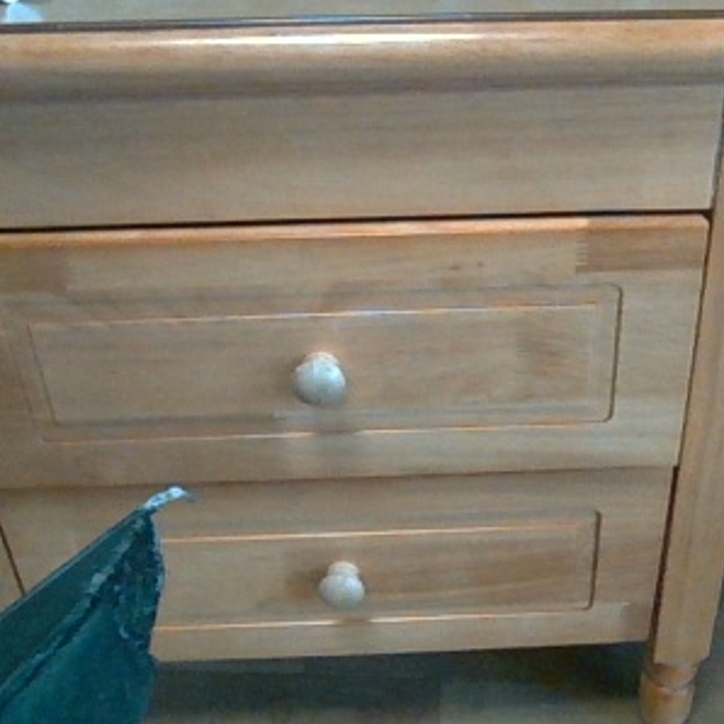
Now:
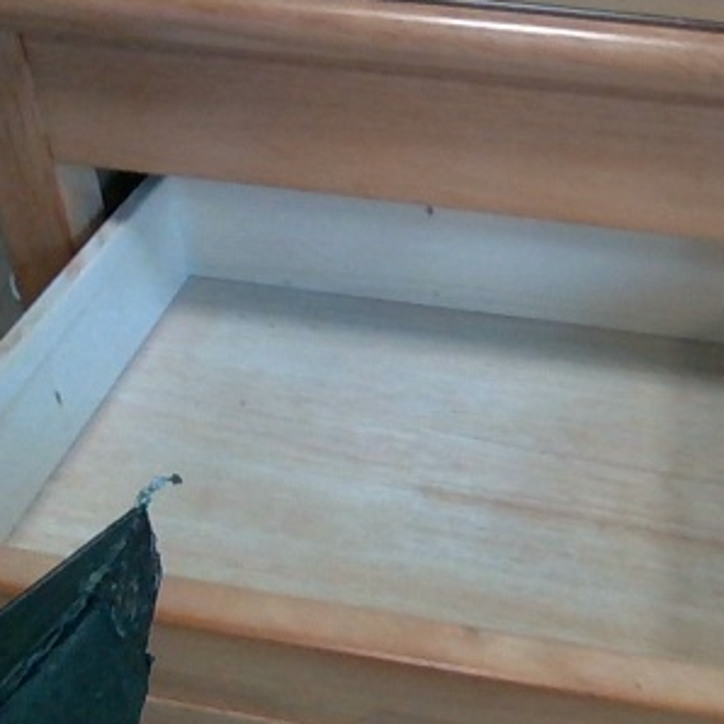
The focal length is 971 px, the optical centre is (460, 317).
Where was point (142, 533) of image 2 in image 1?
on the gripper
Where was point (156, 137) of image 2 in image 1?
[0, 190]
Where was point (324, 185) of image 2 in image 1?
[170, 213]
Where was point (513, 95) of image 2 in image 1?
[334, 102]
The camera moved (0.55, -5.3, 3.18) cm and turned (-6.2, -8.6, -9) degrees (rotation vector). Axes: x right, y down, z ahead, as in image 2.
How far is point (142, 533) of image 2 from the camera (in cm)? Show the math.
Match in image 1: it moves with the camera, so can't triangulate
Depth ≈ 9.4 cm
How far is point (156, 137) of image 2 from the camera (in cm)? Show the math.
Match in image 1: (0, 190)
Lens distortion: small
Without the rotation = (0, 190) rotated by (6.2, 8.6, 9) degrees = (191, 34)
Shift in y = 34 - 137 = -103 px
Pixels from centre = 34 - 317 = -283 px
Depth = (focal length * move down - pixels from centre * move ahead) / shift = (971 * (-5.3) - (-283) * 3.18) / (-103) = (-5146.3 - (-899.94)) / (-103) = -4246.36 / (-103) = 41.2 cm
